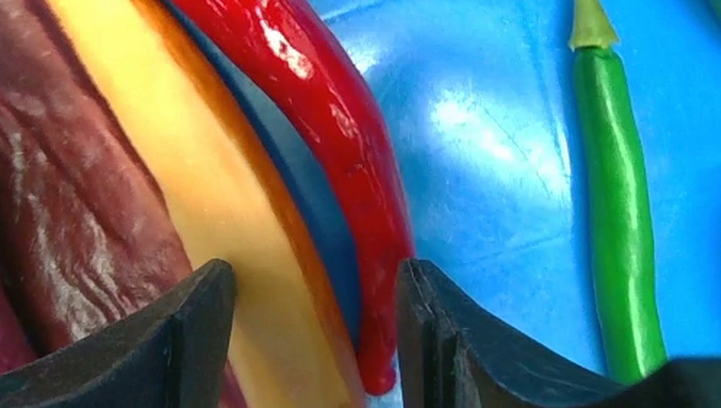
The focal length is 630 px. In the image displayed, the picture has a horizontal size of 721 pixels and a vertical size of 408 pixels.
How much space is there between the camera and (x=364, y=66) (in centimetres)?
16.7

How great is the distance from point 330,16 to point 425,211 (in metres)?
0.06

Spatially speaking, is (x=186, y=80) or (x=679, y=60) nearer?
(x=186, y=80)

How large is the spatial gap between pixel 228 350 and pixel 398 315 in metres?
0.04

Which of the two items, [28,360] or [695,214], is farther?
[695,214]

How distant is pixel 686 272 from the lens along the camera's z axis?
174 mm

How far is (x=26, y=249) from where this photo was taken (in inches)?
6.01

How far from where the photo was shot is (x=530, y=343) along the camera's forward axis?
0.09 meters

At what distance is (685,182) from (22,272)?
0.17m

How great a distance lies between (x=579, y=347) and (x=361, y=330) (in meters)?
0.06

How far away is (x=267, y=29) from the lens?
0.14 m

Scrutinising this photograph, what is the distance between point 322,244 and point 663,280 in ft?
0.31

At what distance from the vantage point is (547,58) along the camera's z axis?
166 millimetres

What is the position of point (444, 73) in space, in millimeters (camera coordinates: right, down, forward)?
(22, -35, 167)

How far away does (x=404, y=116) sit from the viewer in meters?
0.17

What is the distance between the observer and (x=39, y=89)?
0.485 feet

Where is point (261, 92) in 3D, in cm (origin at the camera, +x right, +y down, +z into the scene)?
(-2.6, -2.9, 16.2)

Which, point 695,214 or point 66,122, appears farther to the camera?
point 695,214

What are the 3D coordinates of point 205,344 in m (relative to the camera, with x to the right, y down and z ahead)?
(-0.030, 0.027, 0.120)

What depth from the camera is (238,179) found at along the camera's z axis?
5.71 inches

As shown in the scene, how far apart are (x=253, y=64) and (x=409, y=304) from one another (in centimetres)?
6.5
